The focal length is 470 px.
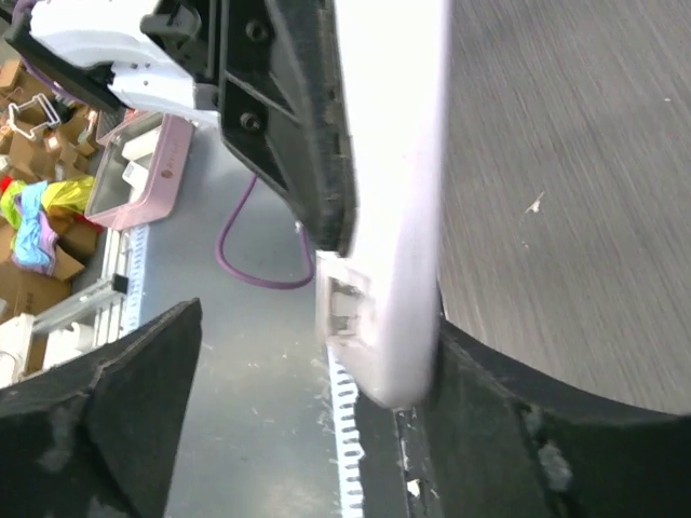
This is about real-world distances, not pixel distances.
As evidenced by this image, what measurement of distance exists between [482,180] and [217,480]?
424mm

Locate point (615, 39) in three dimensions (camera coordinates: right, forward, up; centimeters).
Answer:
(24.2, 43.3, 19.7)

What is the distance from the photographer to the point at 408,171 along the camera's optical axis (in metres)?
0.10

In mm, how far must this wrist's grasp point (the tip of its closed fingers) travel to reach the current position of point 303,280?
387

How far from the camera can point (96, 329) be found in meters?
0.75

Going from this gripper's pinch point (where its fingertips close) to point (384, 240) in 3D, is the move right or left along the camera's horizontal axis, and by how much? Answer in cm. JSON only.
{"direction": "right", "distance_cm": 2.2}

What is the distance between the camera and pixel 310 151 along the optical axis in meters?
0.12

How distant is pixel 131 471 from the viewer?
0.300ft

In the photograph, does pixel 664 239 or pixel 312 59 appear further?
pixel 664 239

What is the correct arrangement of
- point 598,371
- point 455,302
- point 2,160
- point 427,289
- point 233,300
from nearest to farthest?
point 427,289, point 598,371, point 455,302, point 233,300, point 2,160

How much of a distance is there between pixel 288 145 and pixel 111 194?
78.8 cm

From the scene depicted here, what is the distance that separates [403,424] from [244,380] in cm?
20.4

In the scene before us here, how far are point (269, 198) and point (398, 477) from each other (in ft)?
1.23

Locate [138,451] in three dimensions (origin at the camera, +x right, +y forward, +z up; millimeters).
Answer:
(-44, 95, -41)

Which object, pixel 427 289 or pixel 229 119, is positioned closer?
pixel 427 289

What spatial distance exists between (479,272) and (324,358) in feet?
0.58

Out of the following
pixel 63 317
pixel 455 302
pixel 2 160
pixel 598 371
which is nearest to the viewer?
pixel 598 371

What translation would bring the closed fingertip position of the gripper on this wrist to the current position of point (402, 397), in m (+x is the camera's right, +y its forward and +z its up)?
(0.027, -0.037, -0.016)

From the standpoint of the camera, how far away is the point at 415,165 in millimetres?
103

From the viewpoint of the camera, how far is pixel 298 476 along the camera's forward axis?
1.491ft

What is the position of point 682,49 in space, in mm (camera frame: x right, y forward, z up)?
(275, 399, 172)

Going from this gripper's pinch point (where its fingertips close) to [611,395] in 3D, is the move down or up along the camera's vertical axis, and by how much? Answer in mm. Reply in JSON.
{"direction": "down", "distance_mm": 80}

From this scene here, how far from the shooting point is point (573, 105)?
434 millimetres

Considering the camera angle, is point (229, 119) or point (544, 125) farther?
point (544, 125)

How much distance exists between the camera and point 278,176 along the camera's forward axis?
148mm

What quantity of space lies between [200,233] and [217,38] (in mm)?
544

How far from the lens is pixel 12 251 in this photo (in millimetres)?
2391
